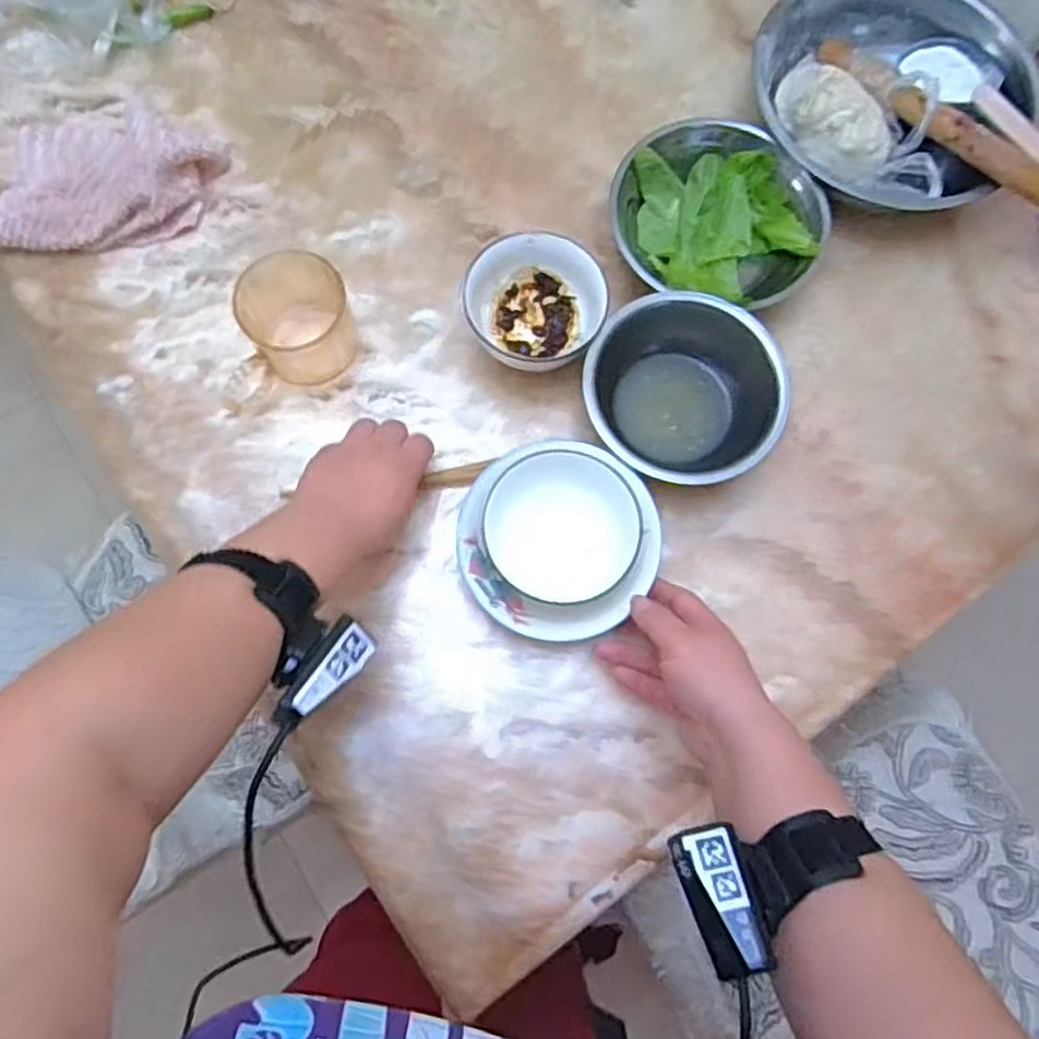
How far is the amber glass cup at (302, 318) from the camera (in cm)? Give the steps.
Edge pixels: (294, 250), (294, 385)
Real size ≈ 10.7 cm
Size in the image = 385 − 250 = 135 px
Focal length ≈ 730 px
Depth = focal length × real size ÷ size in the image = 730 × 10.7 ÷ 135 = 57.9 cm
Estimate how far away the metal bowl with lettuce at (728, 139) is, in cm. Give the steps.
Edge pixels: (610, 214), (830, 214)
Real size ≈ 18.0 cm
Size in the image = 830 − 610 = 220 px
Depth = focal length × real size ÷ size in the image = 730 × 18.0 ÷ 220 = 59.7 cm
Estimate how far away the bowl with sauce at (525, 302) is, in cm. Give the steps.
Edge pixels: (460, 300), (609, 300)
Real size ≈ 11.9 cm
Size in the image = 609 − 460 = 149 px
Depth = focal length × real size ÷ size in the image = 730 × 11.9 ÷ 149 = 58.3 cm
